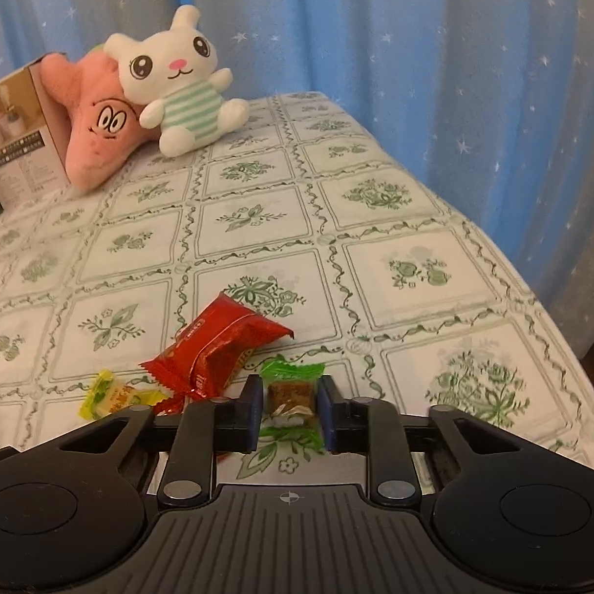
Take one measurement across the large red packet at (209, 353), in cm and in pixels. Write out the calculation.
Actual size ≈ 3.3 cm
Edges: (186, 326), (230, 378)
Apparent size = √((230 - 186)² + (378 - 326)²) = 68 px
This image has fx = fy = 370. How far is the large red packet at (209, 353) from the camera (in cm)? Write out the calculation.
Distance from the camera = focal length × actual size / apparent size = 370 × 3.3 / 68 = 18.0 cm
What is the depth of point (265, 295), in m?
0.222
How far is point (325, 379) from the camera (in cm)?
12.6
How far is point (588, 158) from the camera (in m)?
0.572
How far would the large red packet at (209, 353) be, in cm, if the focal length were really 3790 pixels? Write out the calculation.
Distance from the camera = focal length × actual size / apparent size = 3790 × 3.3 / 68 = 183.9 cm
